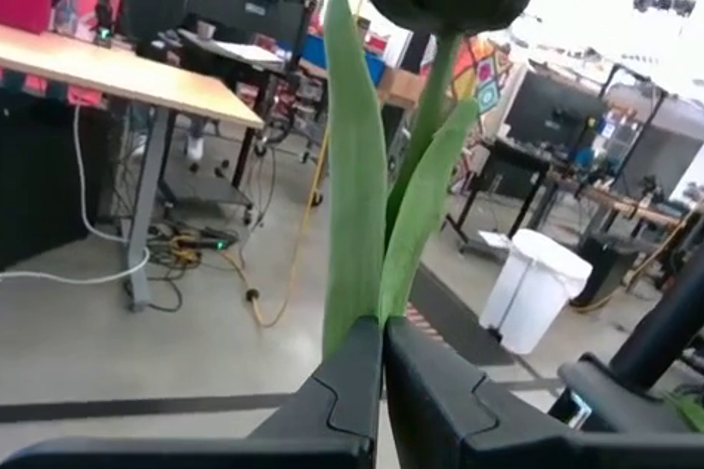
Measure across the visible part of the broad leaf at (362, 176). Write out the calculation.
Real size ≈ 1.2 cm
Endpoints: (332, 176), (385, 177)
Apparent size = √((385 − 332)² + (177 − 176)²) = 53 px
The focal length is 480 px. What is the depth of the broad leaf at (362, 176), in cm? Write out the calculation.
Depth = focal length × real size / apparent size = 480 × 1.2 / 53 = 10.9 cm
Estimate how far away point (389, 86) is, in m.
3.602
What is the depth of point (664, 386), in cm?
51.7
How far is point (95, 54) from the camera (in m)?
1.851
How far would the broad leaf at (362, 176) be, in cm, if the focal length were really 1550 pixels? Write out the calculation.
Depth = focal length × real size / apparent size = 1550 × 1.2 / 53 = 35.1 cm
